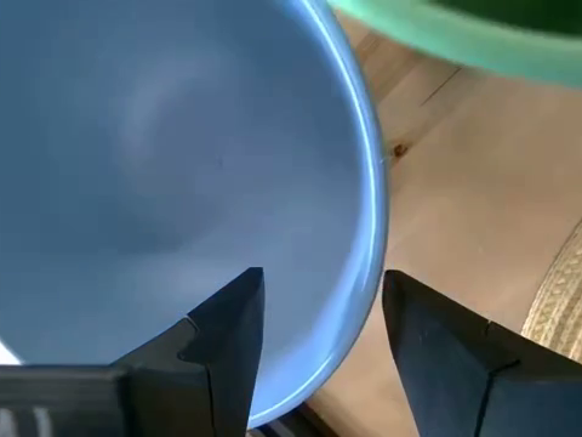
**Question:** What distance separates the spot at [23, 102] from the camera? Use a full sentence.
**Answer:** The distance between the lens and the spot at [23, 102] is 153 millimetres.

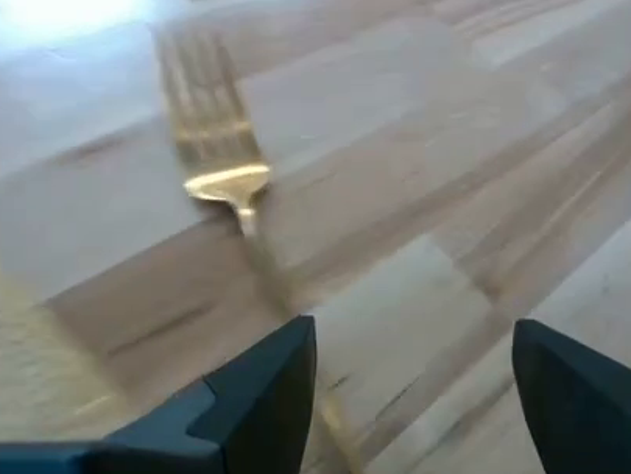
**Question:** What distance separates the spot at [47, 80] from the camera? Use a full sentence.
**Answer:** The distance between the lens and the spot at [47, 80] is 194 millimetres.

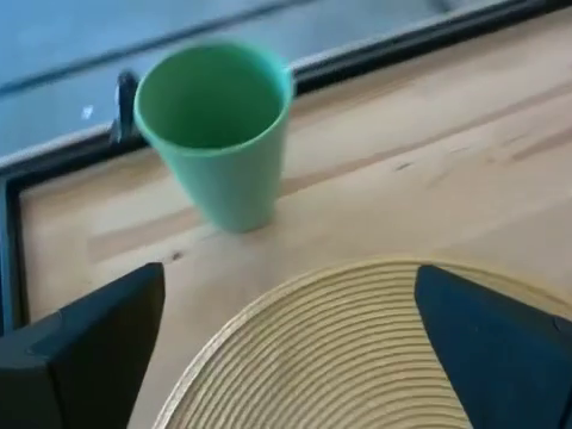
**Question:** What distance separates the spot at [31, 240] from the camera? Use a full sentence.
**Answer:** The distance between the lens and the spot at [31, 240] is 312 millimetres.

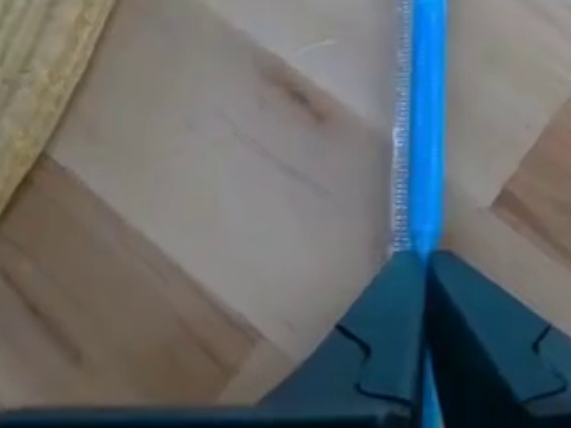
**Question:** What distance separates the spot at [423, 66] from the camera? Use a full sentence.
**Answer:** The distance between the lens and the spot at [423, 66] is 108 millimetres.

